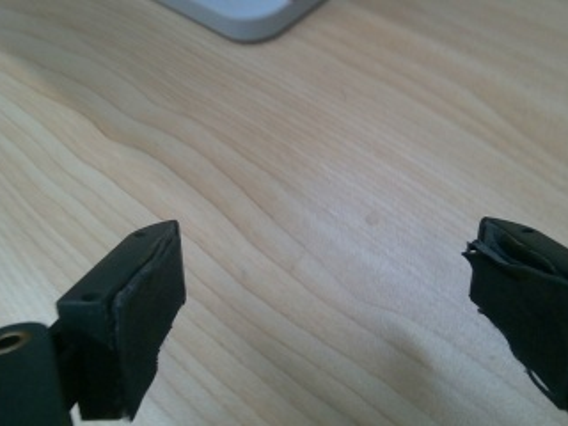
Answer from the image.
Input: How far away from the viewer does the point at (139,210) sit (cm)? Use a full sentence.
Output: In camera coordinates, the point at (139,210) has a depth of 15.7 cm.
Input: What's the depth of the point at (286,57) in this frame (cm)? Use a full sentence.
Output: The distance from the camera to the point at (286,57) comes out to 19.8 cm.
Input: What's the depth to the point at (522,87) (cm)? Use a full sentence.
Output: Looking through the camera, the point at (522,87) is about 17.7 cm away.
